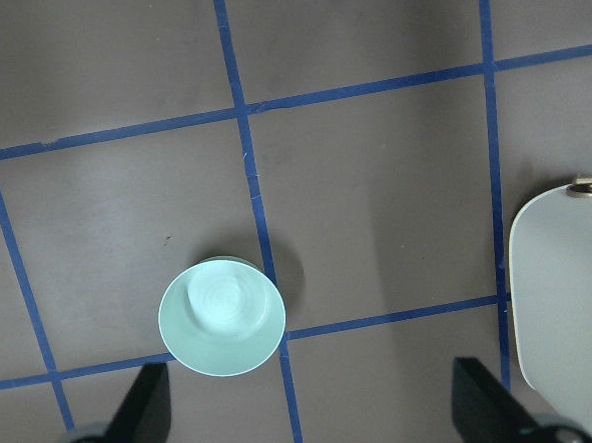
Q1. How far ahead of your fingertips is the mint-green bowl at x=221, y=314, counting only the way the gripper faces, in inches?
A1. 12.3

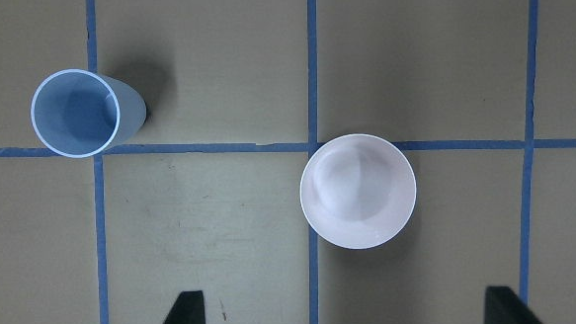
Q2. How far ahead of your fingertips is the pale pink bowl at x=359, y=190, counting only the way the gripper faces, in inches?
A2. 13.6

